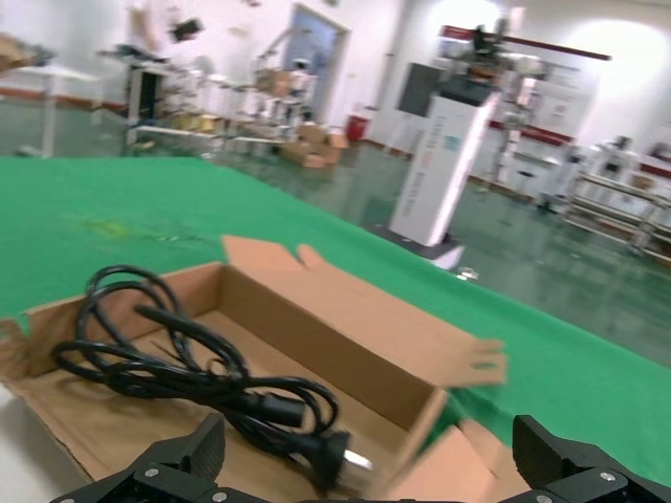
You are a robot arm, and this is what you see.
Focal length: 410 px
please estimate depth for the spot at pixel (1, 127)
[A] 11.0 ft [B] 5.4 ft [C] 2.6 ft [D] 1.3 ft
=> A
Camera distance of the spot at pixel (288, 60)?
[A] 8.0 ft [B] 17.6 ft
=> B
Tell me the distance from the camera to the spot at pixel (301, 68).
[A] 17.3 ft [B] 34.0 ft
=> A
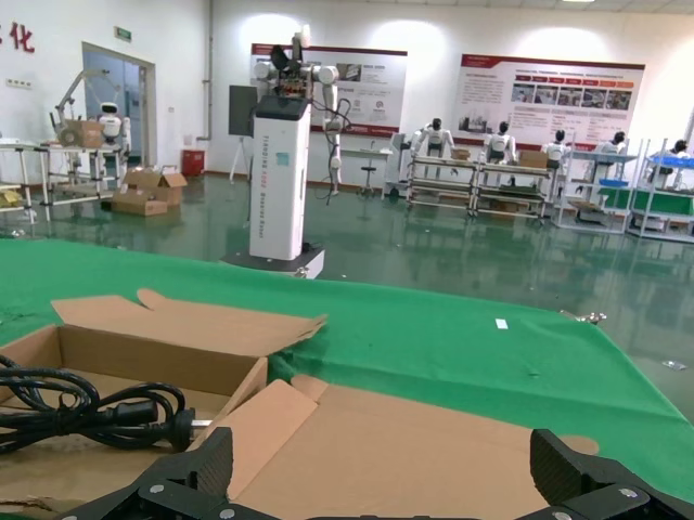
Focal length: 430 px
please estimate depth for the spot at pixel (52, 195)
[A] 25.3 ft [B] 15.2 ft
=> B
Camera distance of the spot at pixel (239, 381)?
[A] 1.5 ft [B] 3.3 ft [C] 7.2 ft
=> A
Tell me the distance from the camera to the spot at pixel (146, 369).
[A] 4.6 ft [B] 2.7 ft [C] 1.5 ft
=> C
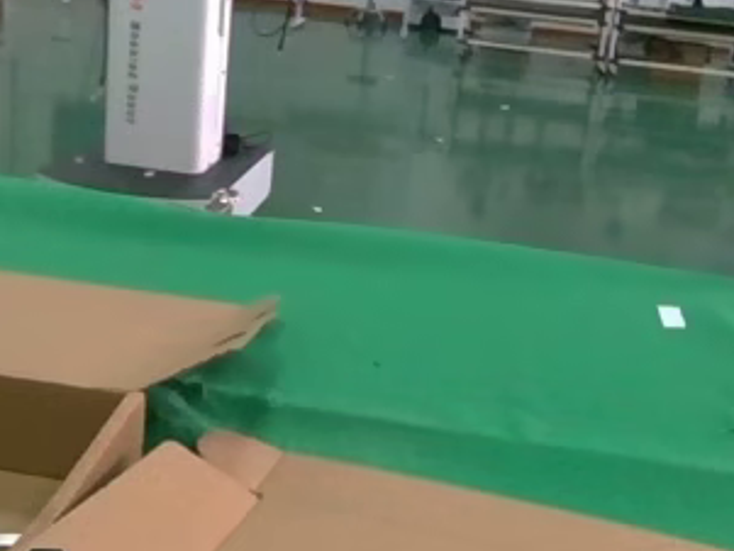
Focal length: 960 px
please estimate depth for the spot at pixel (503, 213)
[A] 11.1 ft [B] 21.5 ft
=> A
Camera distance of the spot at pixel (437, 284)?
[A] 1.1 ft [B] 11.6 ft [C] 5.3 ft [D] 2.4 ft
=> D
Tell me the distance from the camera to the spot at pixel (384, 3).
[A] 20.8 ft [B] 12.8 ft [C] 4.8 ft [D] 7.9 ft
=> A
